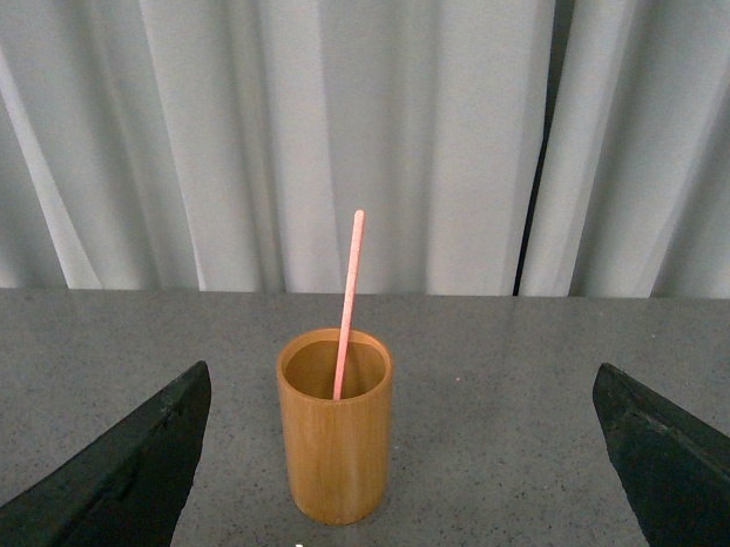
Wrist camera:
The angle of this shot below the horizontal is 29°.
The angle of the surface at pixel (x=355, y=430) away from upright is 0°.
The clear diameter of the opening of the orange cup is 3 inches.
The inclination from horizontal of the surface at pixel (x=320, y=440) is 90°.
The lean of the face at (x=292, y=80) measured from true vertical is 5°.
